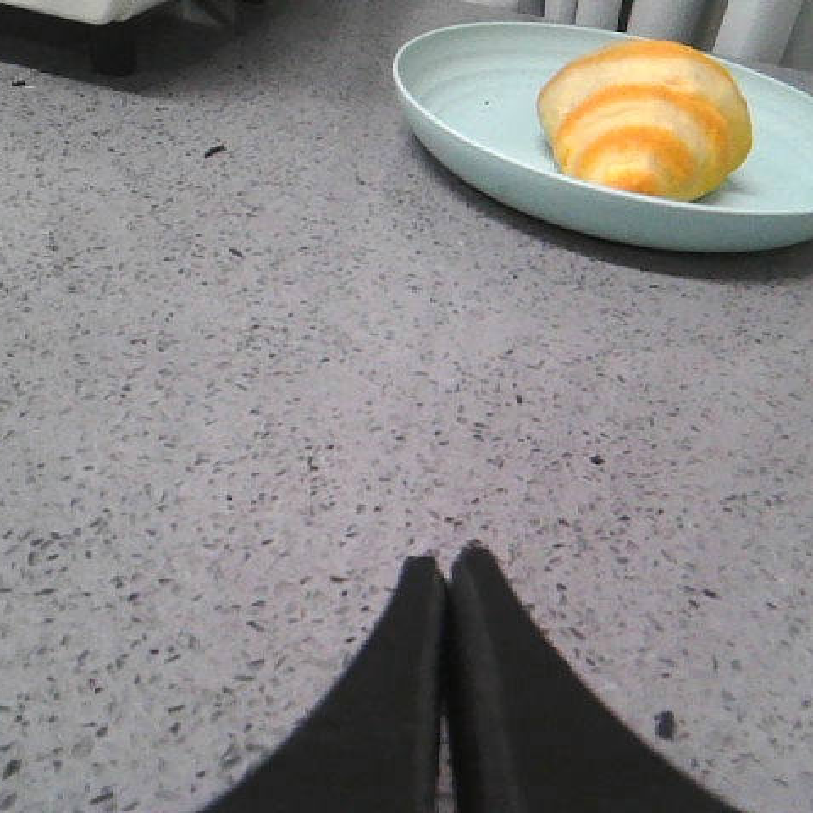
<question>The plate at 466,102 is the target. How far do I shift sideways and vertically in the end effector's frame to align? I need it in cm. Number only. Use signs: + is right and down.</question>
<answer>(0.9, -6.0)</answer>
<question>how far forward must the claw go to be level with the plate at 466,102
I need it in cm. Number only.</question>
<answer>29.8</answer>
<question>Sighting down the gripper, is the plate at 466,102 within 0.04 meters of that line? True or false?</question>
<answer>false</answer>
